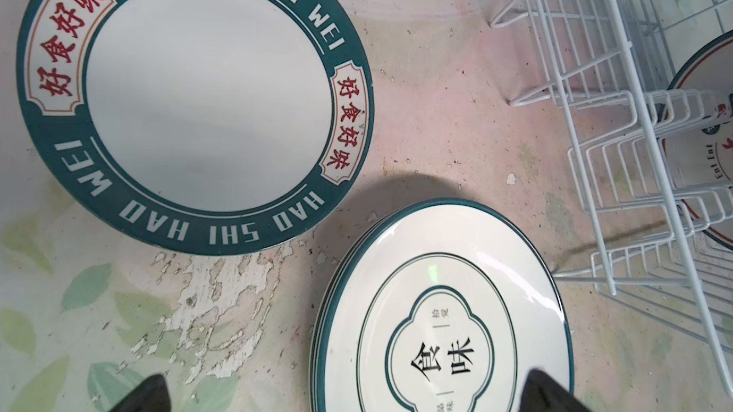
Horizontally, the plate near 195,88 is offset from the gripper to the left.
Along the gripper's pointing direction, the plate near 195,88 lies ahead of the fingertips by 149 millimetres.
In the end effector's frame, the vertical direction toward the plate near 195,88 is up.
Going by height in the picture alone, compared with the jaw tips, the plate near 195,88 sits higher.
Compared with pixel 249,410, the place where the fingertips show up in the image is higher.
